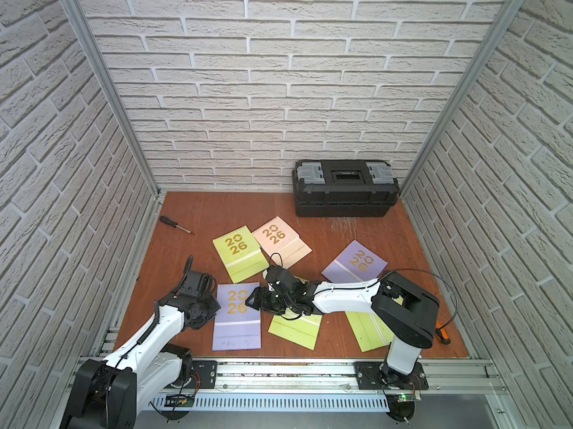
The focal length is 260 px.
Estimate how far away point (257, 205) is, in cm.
119.2
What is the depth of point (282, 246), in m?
1.03
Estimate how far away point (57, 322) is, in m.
0.69
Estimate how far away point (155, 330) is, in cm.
52.3
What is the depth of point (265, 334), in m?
0.84
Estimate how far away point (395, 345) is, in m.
0.58
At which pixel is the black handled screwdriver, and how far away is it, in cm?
(165, 220), 110.9 cm
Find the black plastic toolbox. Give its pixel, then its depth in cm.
(322, 188), 101.4 cm
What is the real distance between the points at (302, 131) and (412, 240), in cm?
63.4
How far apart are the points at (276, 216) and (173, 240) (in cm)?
44.1
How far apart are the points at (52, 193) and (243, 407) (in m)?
0.76
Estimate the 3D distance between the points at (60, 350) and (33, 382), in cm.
8.8
